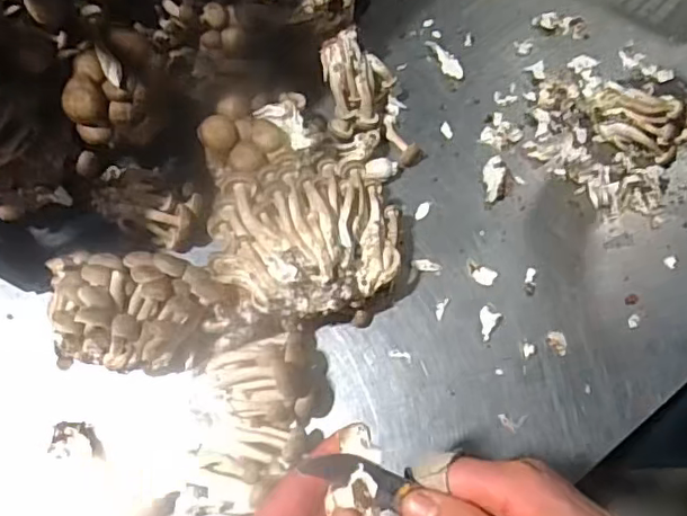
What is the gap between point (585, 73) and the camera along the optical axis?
73.3 centimetres

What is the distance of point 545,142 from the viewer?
701mm

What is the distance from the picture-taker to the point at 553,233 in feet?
2.195

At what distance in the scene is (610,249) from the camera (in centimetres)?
66.5

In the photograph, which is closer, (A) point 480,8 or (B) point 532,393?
(B) point 532,393

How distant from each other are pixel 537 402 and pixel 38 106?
1.759 feet

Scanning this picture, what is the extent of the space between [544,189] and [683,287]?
0.169 metres

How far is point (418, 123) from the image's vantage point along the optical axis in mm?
713

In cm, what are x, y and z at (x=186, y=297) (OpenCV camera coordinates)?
(-13.2, 3.4, 54.0)

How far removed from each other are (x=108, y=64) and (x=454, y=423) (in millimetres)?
445

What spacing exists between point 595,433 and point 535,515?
34.7 centimetres

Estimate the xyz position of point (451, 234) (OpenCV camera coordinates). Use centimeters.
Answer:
(11.1, -2.4, 66.5)

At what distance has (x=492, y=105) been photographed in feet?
2.370

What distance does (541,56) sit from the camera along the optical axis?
0.745 m

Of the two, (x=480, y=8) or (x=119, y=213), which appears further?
(x=480, y=8)

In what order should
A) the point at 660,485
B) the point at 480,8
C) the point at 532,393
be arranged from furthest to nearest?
the point at 660,485, the point at 480,8, the point at 532,393

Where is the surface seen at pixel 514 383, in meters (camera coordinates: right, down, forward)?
(0.163, 0.120, 0.614)

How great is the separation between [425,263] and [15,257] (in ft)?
1.308

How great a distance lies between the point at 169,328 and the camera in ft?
1.744

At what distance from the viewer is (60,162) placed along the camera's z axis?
24.09 inches

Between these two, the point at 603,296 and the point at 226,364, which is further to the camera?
the point at 603,296

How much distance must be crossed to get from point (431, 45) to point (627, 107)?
8.95 inches

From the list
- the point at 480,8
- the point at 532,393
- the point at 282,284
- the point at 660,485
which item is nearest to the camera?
the point at 282,284
